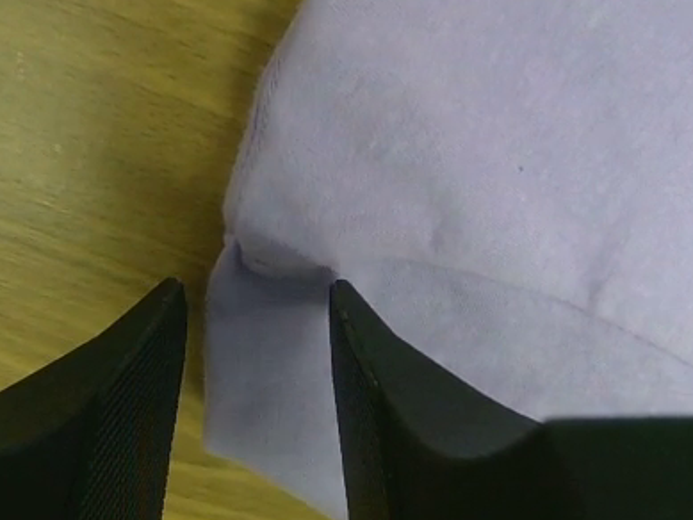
How much distance separates the camera from the spot at [547, 337]? Report lengths in m.
=> 0.177
How far would I have to move to get from the spot at [132, 376] to the spot at [98, 342] in a straight line? Report lengths in m.
=> 0.012
Tell me the distance from the viewpoint to the spot at [86, 264]. Report lengths in m.
=> 0.147
Does the spot at [253, 276] lie beyond 0.32 m of the camera?
=> No
How far into the scene is the spot at [337, 97], counting from the camera? Report lengths in m.
=> 0.142
distance the spot at [547, 337] and the spot at [494, 0]
Report lengths in m.
=> 0.082
